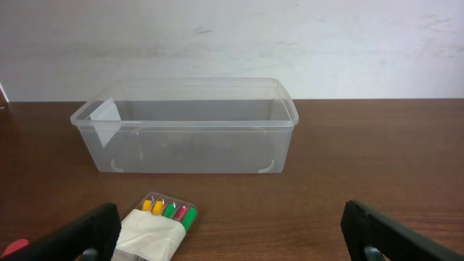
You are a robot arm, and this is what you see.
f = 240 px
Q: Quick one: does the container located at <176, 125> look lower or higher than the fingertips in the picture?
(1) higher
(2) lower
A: (1) higher
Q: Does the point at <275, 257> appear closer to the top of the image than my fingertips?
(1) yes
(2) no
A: (2) no
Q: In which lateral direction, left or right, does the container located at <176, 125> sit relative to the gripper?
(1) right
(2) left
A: (2) left
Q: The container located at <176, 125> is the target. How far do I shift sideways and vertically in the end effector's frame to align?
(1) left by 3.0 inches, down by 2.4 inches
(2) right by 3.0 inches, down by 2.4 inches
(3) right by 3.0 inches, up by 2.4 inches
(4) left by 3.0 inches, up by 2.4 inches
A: (1) left by 3.0 inches, down by 2.4 inches
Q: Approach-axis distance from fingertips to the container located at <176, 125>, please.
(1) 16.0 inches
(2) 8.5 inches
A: (2) 8.5 inches
